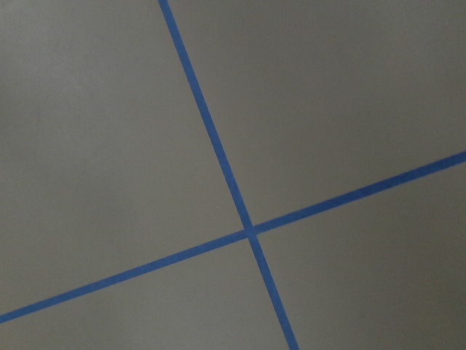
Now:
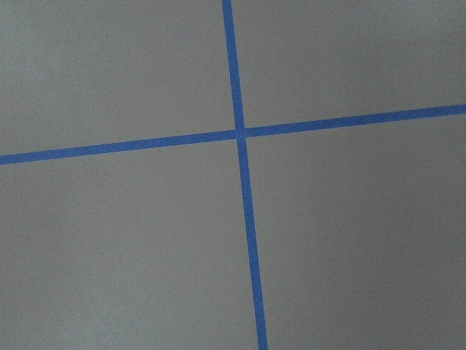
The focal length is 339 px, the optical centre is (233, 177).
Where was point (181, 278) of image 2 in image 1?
out of view
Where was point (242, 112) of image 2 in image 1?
[247, 211]
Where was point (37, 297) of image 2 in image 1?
out of view
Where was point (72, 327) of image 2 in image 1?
out of view
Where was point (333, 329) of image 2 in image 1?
out of view
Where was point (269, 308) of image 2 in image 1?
out of view
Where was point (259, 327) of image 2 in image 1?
out of view
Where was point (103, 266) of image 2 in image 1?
out of view
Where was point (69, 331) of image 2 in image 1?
out of view
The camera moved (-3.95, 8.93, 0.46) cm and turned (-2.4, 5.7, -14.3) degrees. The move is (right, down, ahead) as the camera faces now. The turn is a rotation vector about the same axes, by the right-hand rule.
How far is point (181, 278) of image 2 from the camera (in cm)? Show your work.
Match in image 1: out of view, so can't triangulate
Depth by eye ≈ 36.9 cm
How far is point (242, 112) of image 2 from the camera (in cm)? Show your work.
Match in image 1: (247, 211)
Lens distortion: small
Corrected for the turn = (247, 211) rotated by (2.4, -5.7, 14.3) degrees = (207, 195)
Shift in y = 195 - 112 = 83 px
Pixels from centre = 195 - 177 = 18 px
Depth = (focal length · move down - pixels from centre · move ahead) / shift = (339 · 8.93 - 18 · 0.46) / 83 = (3027.27 - 8.28) / 83 = 3018.99 / 83 = 36.4 cm
